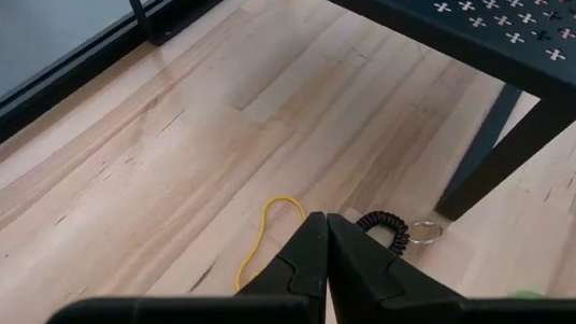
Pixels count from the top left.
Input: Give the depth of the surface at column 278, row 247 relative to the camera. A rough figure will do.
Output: In this image, the depth of the surface at column 278, row 247 is roughly 234 millimetres.
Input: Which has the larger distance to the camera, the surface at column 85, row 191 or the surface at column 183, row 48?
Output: In this photo, of the surface at column 85, row 191 and the surface at column 183, row 48, the more distant one is the surface at column 183, row 48.
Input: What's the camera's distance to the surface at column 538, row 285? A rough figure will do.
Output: The camera sees the surface at column 538, row 285 at a depth of 218 millimetres.
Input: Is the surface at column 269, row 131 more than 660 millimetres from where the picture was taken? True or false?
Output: False
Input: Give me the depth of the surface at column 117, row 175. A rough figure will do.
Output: The picture puts the surface at column 117, row 175 at a depth of 265 millimetres.
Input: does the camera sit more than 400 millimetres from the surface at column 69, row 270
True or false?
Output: False
